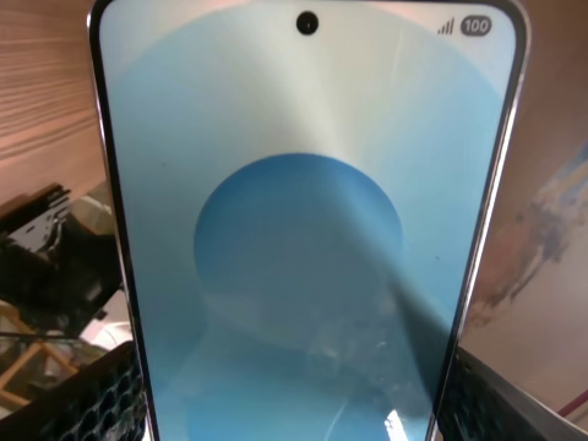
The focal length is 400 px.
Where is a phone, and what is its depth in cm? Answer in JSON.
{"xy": [308, 116], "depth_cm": 6.6}
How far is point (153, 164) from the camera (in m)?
0.07
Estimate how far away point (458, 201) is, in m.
0.07
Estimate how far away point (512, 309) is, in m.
2.51
